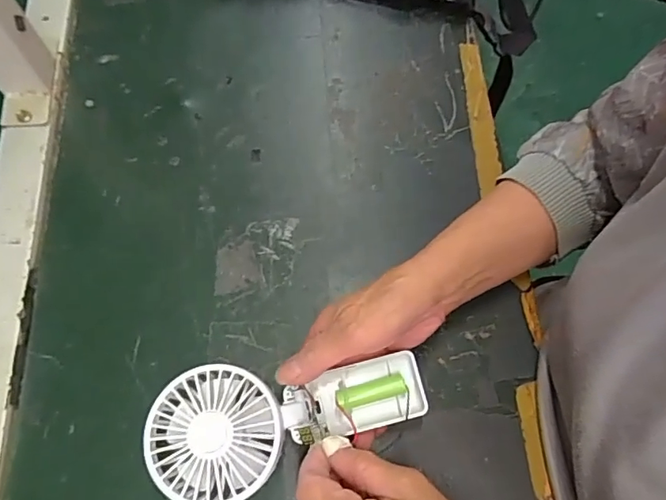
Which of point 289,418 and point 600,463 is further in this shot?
point 289,418

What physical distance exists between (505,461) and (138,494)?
0.26 m

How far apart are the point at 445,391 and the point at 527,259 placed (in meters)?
0.12

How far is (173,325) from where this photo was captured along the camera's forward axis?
1.286 ft

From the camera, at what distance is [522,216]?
1.146 feet

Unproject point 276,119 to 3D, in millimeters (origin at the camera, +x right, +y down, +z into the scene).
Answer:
(-52, -119, 465)

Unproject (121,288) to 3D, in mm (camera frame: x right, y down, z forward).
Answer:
(-169, 31, 403)

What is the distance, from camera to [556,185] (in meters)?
0.36

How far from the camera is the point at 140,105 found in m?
0.47

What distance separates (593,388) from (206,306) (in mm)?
279

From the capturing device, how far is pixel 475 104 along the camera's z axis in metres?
0.47

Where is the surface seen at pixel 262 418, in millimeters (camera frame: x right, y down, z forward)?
(-46, 109, 322)

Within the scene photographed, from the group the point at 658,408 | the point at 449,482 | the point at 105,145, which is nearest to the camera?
the point at 658,408

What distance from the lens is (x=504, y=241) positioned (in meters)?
0.34

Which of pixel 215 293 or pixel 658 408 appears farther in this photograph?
pixel 215 293

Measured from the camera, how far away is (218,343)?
0.39 meters

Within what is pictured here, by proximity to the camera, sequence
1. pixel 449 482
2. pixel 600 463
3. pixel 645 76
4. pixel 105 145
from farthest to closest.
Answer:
1. pixel 105 145
2. pixel 449 482
3. pixel 645 76
4. pixel 600 463

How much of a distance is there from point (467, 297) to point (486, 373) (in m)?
0.07

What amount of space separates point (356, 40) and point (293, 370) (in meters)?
0.34

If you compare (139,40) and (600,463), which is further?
(139,40)

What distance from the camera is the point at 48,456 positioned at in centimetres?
35.3

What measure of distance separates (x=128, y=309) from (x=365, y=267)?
19.0 centimetres

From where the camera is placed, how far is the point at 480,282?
1.143 feet
